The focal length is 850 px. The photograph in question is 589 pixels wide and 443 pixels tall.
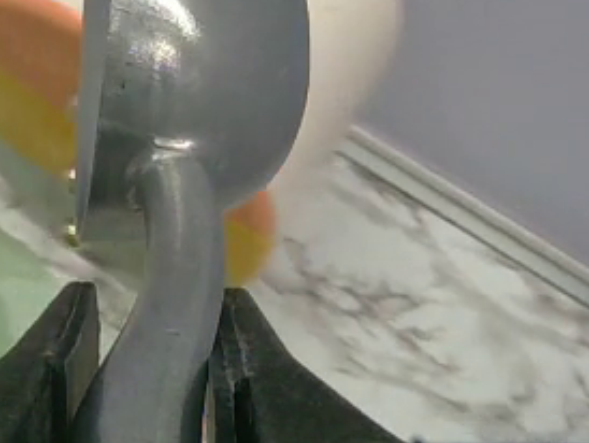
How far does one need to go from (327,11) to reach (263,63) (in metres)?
0.317

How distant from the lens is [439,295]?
0.663 metres

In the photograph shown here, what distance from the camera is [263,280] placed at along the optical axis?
24.89 inches

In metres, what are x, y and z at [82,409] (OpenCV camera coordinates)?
(-0.027, 0.024, 0.106)

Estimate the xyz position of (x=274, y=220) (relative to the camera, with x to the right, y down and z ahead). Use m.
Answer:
(-0.012, -0.001, 0.446)

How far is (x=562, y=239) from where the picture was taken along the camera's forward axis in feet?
2.300

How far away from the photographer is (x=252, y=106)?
0.485ft

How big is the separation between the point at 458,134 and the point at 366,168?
0.254 feet

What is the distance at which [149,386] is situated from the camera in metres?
0.106

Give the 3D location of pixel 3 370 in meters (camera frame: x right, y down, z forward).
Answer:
(-0.035, 0.018, 0.099)

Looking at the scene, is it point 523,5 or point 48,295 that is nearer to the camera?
point 48,295

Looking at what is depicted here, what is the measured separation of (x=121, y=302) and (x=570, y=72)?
13.40 inches

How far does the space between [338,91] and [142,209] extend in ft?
1.121

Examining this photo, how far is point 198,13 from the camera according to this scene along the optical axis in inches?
5.52

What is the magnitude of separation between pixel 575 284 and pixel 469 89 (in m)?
0.186

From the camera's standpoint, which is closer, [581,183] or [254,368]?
[254,368]

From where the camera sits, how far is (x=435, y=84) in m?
0.639

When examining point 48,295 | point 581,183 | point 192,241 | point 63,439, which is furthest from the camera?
point 581,183

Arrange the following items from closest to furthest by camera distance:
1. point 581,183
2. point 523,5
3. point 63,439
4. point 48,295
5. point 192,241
point 63,439 < point 192,241 < point 48,295 < point 523,5 < point 581,183

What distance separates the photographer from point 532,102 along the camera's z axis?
606 mm

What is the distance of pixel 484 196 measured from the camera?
0.706 meters
